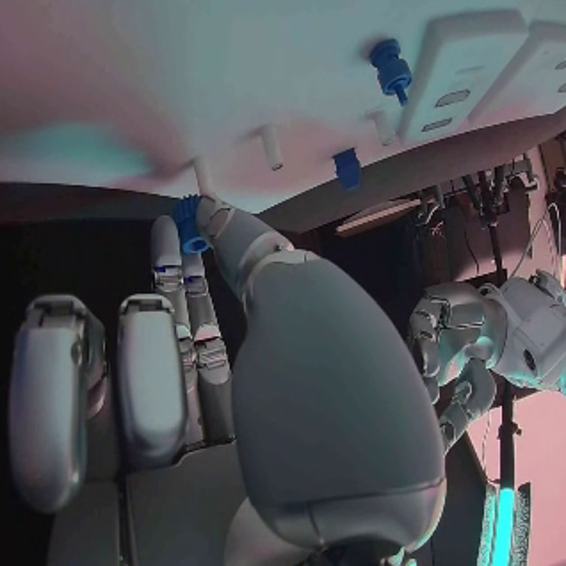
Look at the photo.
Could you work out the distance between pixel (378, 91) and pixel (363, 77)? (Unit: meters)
0.019
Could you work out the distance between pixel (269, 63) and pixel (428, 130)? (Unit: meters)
0.150
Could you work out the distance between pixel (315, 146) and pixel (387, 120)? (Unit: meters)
0.052
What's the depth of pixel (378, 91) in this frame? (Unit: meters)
0.114
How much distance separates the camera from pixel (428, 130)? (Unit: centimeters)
16.2
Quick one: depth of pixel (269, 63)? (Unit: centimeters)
7.7
